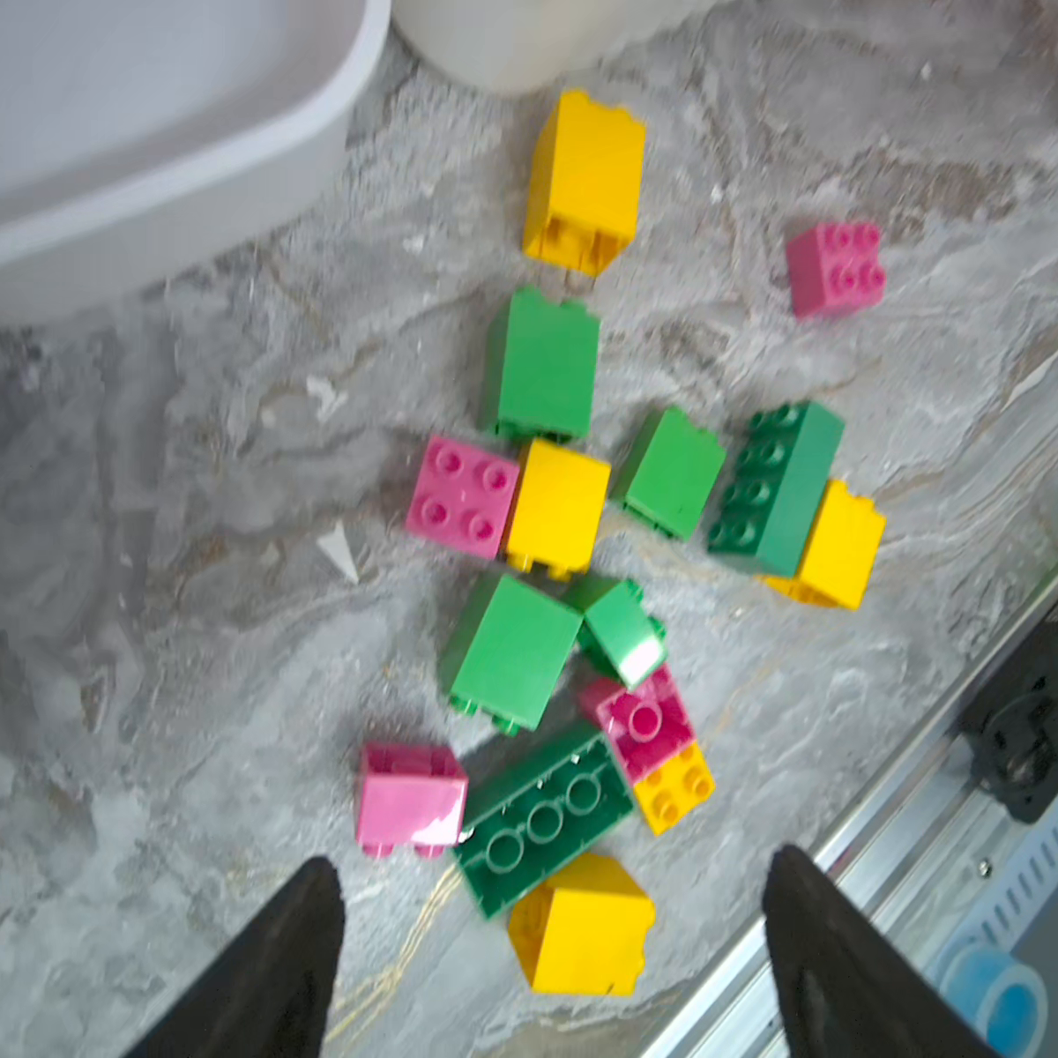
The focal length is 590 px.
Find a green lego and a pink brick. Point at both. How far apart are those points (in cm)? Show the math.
Green lego: at (555, 802), depth ≈ 20.9 cm
Pink brick: at (466, 482), depth ≈ 19.9 cm
Difference in the image plane ≈ 10.8 cm
Depth difference = 20.9 - 19.9 = 1.0 cm
Distance = √(difference in the image plane² + depth difference²) = √(10.8² + 1.0²) = 10.8 cm
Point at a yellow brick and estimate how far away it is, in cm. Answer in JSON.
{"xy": [584, 185], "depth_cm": 19.7}
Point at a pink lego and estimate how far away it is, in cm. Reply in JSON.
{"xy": [837, 273], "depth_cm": 24.5}
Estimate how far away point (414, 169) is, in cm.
20.9
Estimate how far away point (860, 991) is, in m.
0.07
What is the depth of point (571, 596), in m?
0.22
